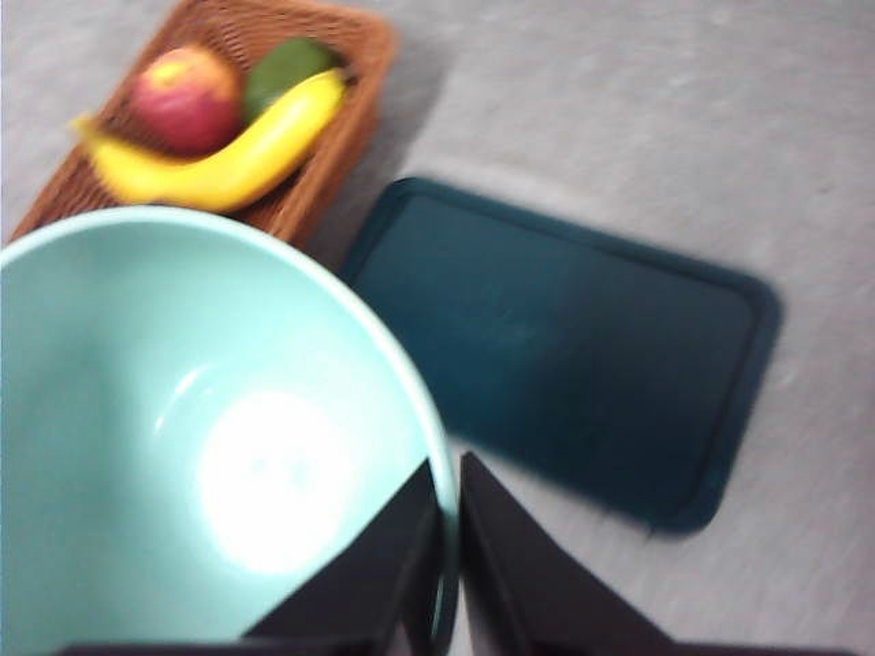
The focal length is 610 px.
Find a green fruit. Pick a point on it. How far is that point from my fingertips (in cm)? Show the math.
Where the fingertips would meet: pixel (453, 474), depth ~ 12.3 cm
Green fruit: pixel (289, 69), depth ~ 40.7 cm
Forward = object depth - fingertip depth = 40.7 - 12.3 = 28.4 cm
Right of the fingertips ~ -10.5 cm
Down from the fingertips ~ -19.9 cm
Straight-line distance = sqrt(forward**2 + right**2 + down**2) = sqrt(28.4**2 + (-10.5)**2 + (-19.9)**2) = 36.2 cm
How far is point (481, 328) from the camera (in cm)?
38.7
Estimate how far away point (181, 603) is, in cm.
15.8
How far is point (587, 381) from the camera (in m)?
0.361
